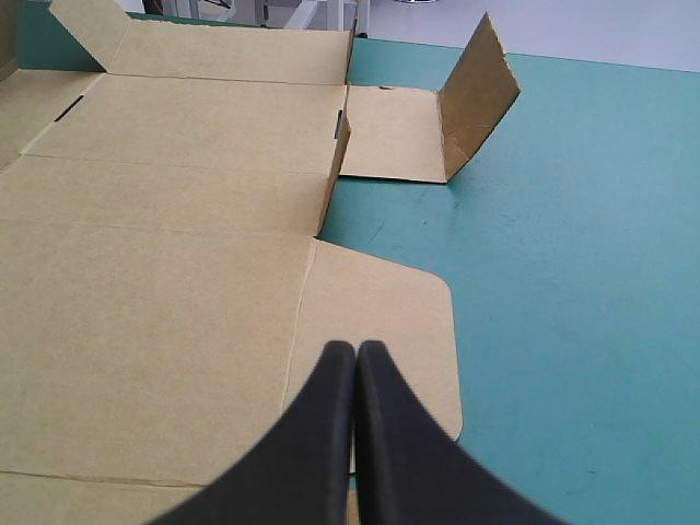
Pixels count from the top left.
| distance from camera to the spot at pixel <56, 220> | 41 cm |
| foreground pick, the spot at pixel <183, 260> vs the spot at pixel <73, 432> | the spot at pixel <73, 432> |
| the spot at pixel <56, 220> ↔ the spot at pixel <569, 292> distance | 38 cm |
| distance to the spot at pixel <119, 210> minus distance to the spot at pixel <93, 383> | 12 cm |
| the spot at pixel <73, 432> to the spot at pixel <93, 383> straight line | 3 cm |
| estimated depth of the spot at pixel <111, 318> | 34 cm |
